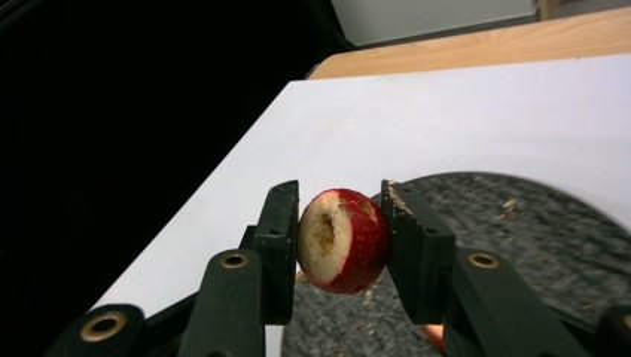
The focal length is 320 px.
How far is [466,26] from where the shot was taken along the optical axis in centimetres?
138.0

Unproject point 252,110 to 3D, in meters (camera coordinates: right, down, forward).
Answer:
(-0.211, -0.235, 1.103)

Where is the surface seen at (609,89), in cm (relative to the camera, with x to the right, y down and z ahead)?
(21.5, -6.5, 23.3)

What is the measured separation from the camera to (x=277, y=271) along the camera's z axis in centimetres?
6.8

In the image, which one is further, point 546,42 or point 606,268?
point 546,42

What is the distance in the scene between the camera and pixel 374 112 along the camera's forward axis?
37.6 cm

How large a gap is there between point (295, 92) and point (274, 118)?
5.9 cm

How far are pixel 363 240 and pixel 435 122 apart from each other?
0.260m

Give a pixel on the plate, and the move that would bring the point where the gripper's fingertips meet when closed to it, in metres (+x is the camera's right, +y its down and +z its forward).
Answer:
(520, 223), offset (0.115, 0.018, 0.080)

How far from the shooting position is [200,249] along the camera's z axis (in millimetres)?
397

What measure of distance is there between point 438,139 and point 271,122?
287mm

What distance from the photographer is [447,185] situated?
23.3cm

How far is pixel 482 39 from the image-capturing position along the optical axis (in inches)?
14.52

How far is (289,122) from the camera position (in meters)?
0.475

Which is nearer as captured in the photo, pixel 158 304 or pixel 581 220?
pixel 581 220

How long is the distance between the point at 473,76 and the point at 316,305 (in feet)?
0.867

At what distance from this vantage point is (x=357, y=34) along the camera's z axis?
158.4cm

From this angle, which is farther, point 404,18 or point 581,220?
point 404,18
